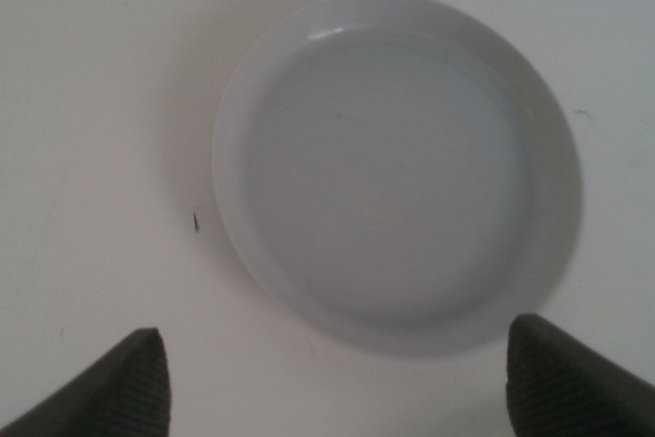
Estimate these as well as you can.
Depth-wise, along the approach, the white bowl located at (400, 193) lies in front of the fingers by 6.6 inches.
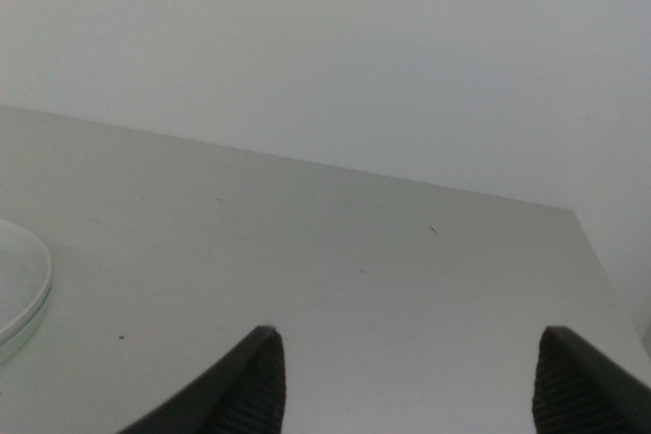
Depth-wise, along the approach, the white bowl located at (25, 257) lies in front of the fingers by 9.5 inches.
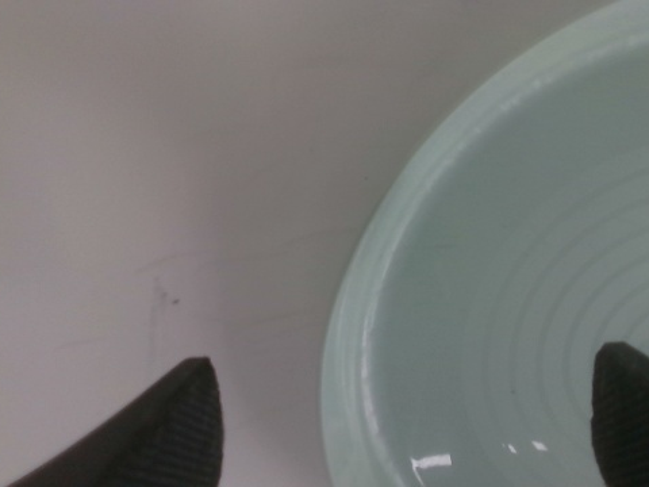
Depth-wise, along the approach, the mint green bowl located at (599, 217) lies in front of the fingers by 1.2 inches.
